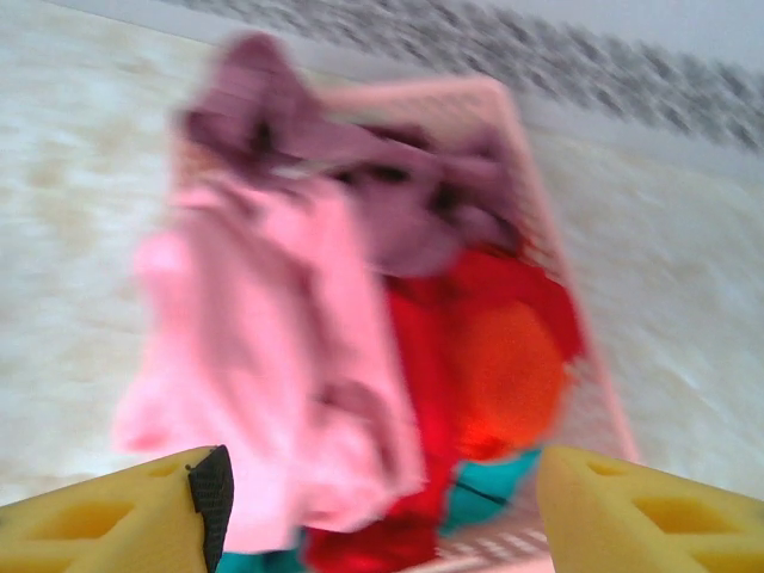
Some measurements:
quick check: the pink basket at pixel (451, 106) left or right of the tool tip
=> right
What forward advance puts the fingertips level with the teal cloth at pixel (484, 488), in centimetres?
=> 15 cm
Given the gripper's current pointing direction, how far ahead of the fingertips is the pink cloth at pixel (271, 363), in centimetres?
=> 9 cm
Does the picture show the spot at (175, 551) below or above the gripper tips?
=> below
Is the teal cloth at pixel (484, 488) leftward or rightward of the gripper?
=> right
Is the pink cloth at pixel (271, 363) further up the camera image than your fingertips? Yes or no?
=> yes
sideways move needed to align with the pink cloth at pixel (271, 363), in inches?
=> 2 in to the left
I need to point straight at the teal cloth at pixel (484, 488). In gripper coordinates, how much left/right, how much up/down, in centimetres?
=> 7 cm to the right and 17 cm down
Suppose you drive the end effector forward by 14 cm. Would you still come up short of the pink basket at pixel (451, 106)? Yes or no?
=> yes
